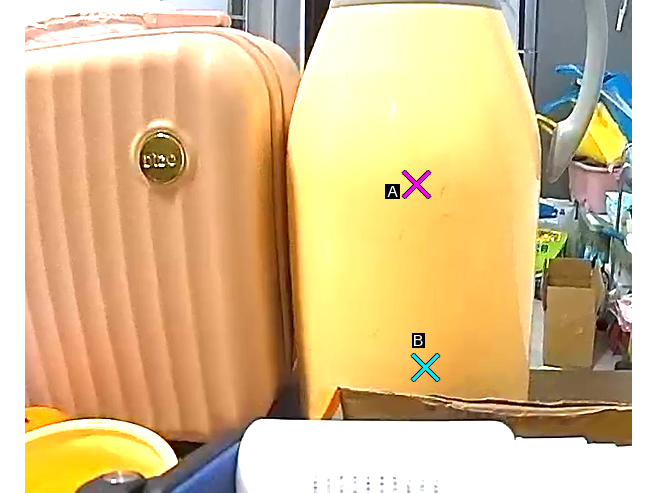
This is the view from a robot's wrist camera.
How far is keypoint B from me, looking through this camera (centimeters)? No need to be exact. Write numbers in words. Thirty-three centimetres
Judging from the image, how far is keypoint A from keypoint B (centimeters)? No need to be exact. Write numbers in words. Nine centimetres
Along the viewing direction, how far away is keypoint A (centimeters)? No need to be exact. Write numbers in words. Thirty-one centimetres
